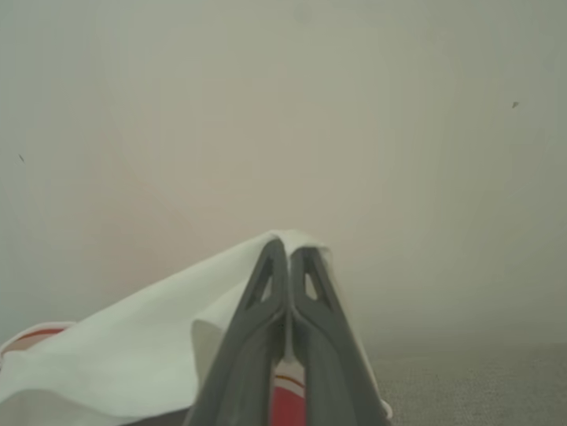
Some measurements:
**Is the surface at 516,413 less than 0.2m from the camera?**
no

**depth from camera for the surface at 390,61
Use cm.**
roughly 41.5cm

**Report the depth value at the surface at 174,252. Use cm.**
roughly 52.2cm

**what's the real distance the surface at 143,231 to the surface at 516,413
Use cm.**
roughly 46.6cm

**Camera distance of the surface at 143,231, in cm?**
roughly 52.1cm

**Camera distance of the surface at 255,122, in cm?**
roughly 45.8cm

